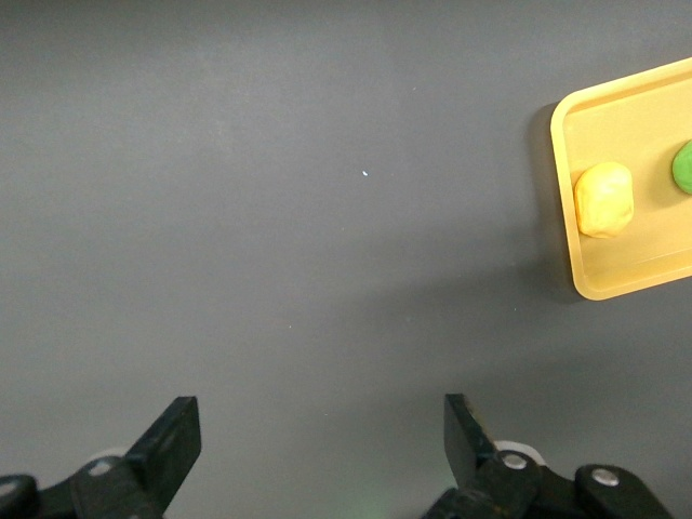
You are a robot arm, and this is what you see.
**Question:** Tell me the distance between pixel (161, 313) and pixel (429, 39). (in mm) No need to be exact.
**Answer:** 477 millimetres

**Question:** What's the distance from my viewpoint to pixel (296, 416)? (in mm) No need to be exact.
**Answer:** 599 millimetres

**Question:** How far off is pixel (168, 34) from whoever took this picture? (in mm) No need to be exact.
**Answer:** 472 millimetres

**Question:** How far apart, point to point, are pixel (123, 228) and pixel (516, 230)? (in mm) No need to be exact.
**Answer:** 500 millimetres

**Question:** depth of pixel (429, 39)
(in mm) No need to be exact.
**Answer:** 481 millimetres

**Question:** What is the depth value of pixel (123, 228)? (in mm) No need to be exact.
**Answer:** 524 millimetres

